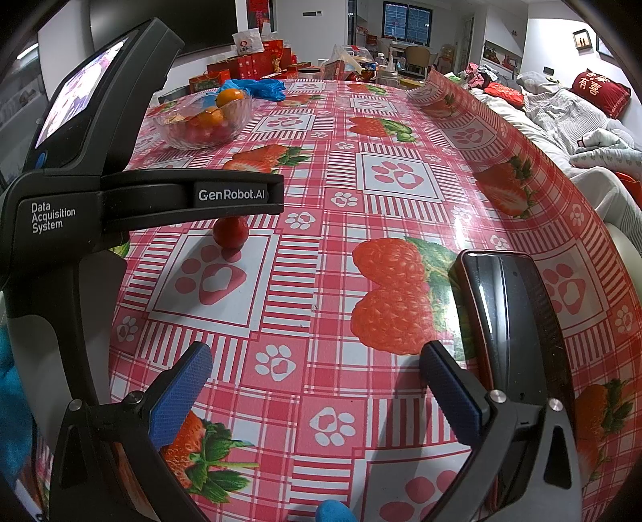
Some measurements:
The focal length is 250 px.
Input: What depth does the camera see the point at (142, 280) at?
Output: Looking through the camera, the point at (142, 280) is about 13.9 cm away.
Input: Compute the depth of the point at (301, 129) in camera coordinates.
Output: In this image, the depth of the point at (301, 129) is roughly 26.5 cm.
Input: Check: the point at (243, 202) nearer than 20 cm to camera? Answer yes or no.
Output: yes
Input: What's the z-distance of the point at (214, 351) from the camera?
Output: In camera coordinates, the point at (214, 351) has a depth of 11.4 cm.
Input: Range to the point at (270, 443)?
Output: The estimated depth of the point at (270, 443) from the camera is 8.9 cm.
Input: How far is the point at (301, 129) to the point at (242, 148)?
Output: The actual distance between the point at (301, 129) and the point at (242, 148) is close to 7.8 cm.
